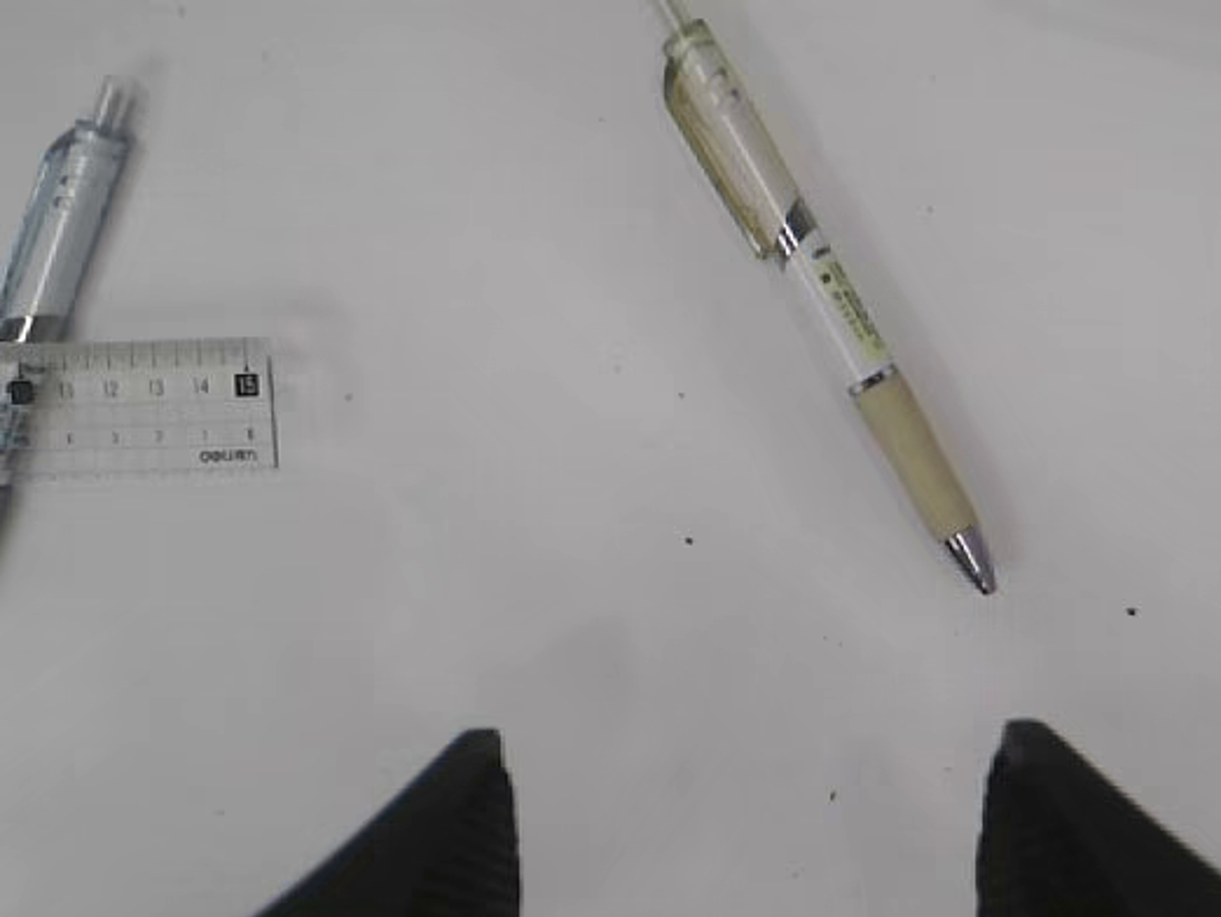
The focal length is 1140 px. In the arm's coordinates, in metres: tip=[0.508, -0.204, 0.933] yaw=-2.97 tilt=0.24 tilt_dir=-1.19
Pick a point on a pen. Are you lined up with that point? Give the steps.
Pen: at (719, 122)
Going straight down, the gripper lands at: (764, 513)
Gap right in the picture ≈ -0.009 m
Gap up in the picture ≈ 0.084 m
Picture right, in the arm's axes = (cos(yaw), sin(yaw)) = (cos(-2.97), sin(-2.97)) = (-0.985, -0.171)
Picture up, in the arm's axes = (-sin(yaw), cos(yaw)) = (0.171, -0.985)
Move = gap right * picture right + gap up * picture up = -0.009 * (-0.985, -0.171) + 0.084 * (0.171, -0.985) = (0.023, -0.081) m
New position = tip + move = (0.508, -0.204) + (0.023, -0.081) = (0.531, -0.285) m
Distance to move = sqrt(0.023^2 + (-0.081)^2) = 0.084 m
Lined up (within 0.02 m)? 0.084 >= 0.02, so no
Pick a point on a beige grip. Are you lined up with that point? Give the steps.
Beige grip: at (892, 410)
Going straight down, the gripper lands at: (764, 513)
Gap right in the picture ≈ 0.027 m
Gap up in the picture ≈ 0.024 m
Picture right, in the arm's axes = (cos(yaw), sin(yaw)) = (cos(-2.97), sin(-2.97)) = (-0.985, -0.171)
Picture up, in the arm's axes = (-sin(yaw), cos(yaw)) = (0.171, -0.985)
Move = gap right * picture right + gap up * picture up = 0.027 * (-0.985, -0.171) + 0.024 * (0.171, -0.985) = (-0.022, -0.028) m
New position = tip + move = (0.508, -0.204) + (-0.022, -0.028) = (0.486, -0.232) m
Distance to move = sqrt((-0.022)^2 + (-0.028)^2) = 0.036 m
Lined up (within 0.02 m)? 0.036 >= 0.02, so no
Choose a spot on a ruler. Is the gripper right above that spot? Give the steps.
Ruler: at (169, 408)
Going straight down, the gripper lands at: (764, 513)
Gap right in the picture ≈ -0.129 m
Gap up in the picture ≈ 0.024 m
Picture right, in the arm's axes = (cos(yaw), sin(yaw)) = (cos(-2.97), sin(-2.97)) = (-0.985, -0.171)
Picture up, in the arm's axes = (-sin(yaw), cos(yaw)) = (0.171, -0.985)
Move = gap right * picture right + gap up * picture up = -0.129 * (-0.985, -0.171) + 0.024 * (0.171, -0.985) = (0.131, -0.002) m
New position = tip + move = (0.508, -0.204) + (0.131, -0.002) = (0.639, -0.206) m
Distance to move = sqrt(0.131^2 + (-0.002)^2) = 0.131 m
Lined up (within 0.02 m)? 0.131 >= 0.02, so no
